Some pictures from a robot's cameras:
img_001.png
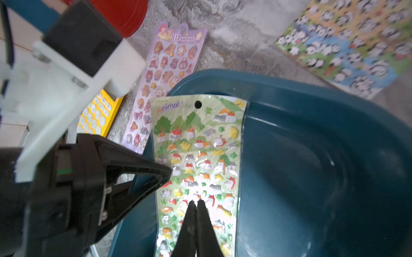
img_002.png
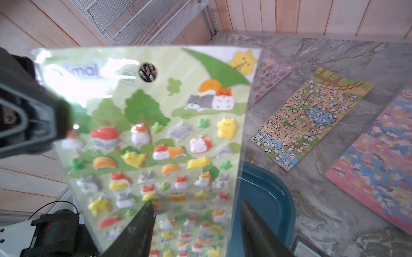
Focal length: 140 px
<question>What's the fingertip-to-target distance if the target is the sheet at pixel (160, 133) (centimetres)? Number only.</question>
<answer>5.6</answer>
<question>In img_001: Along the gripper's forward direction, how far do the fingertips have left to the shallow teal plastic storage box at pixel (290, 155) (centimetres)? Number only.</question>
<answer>5.0</answer>
